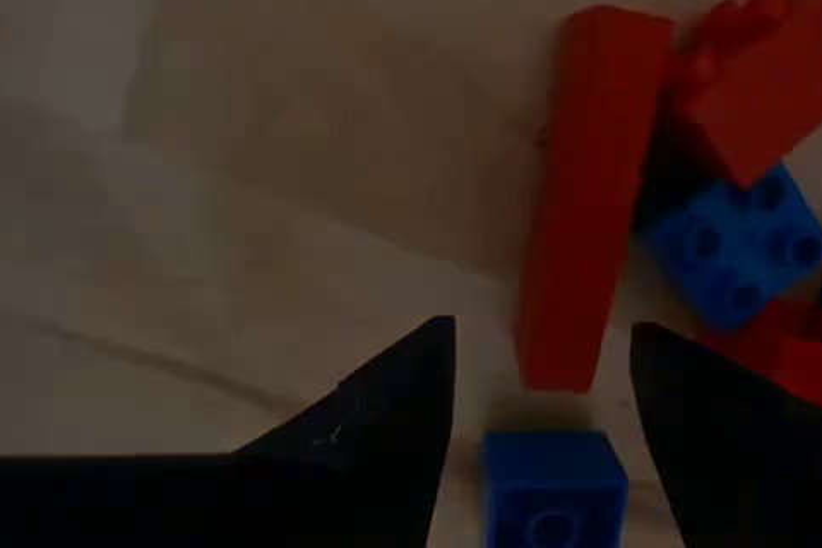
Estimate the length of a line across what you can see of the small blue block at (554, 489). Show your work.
Real size ≈ 3.3 cm
Endpoints: (485, 489), (627, 489)
Apparent size = 627 − 485 = 142 px
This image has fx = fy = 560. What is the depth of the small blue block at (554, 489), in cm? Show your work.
Distance from the camera = focal length × real size / apparent size = 560 × 3.3 / 142 = 13.0 cm
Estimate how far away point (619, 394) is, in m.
0.15
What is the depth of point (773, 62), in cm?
9.7
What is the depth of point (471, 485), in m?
0.15
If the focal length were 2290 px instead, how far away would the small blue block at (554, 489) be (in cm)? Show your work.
Distance from the camera = focal length × real size / apparent size = 2290 × 3.3 / 142 = 53.2 cm
